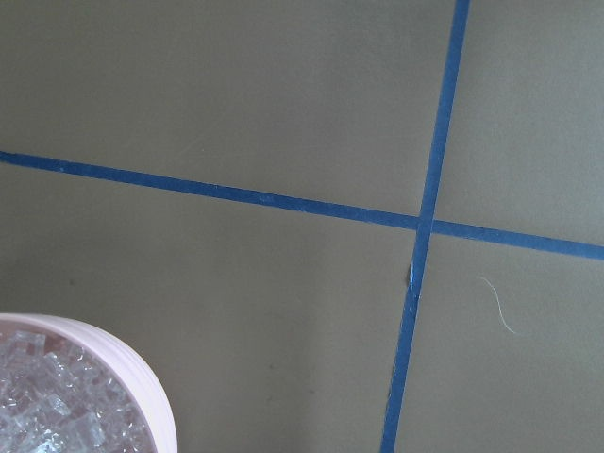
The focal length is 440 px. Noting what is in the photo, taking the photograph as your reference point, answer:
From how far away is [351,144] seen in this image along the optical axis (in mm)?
333

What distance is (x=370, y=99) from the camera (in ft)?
1.091

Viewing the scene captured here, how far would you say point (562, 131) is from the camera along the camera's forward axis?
32.2 cm

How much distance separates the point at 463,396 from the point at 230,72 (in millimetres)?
305

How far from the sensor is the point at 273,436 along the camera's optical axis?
336 mm

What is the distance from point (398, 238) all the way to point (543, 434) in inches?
7.05

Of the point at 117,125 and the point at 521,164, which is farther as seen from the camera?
the point at 117,125

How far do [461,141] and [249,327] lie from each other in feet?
0.706

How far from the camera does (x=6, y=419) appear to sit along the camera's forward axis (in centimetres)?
30.1

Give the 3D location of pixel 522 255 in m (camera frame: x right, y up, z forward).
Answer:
(0.162, -0.022, 0.323)

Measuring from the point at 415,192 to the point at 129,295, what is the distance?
0.777 ft

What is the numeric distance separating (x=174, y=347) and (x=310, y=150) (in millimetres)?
187

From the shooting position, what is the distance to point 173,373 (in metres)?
0.342

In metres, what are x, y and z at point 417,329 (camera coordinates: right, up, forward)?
(0.086, -0.079, 0.329)

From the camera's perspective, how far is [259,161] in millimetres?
339

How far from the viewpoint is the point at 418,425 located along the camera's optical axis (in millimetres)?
328

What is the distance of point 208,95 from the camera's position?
1.124ft

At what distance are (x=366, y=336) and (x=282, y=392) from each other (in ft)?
0.255

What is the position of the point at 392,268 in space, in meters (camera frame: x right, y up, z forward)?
(0.067, -0.033, 0.330)
